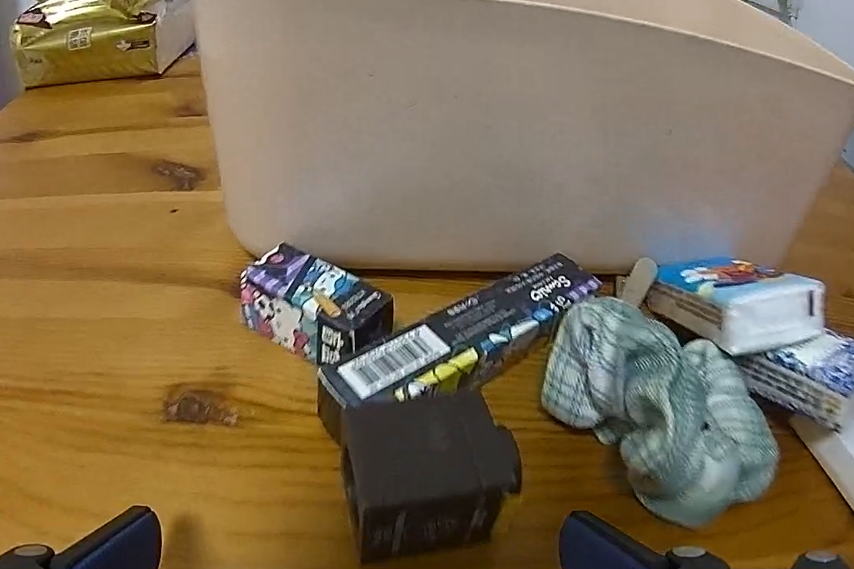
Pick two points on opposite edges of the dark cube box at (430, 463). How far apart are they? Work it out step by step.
Actual span ~ 4.0 cm
Opposite edges: (419, 401), (446, 547)
Span in pixels = sqrt((446 - 419)**2 + (547 - 401)**2) = 148 px
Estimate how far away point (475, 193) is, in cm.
21.0
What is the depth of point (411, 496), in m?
0.142
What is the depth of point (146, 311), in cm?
22.9
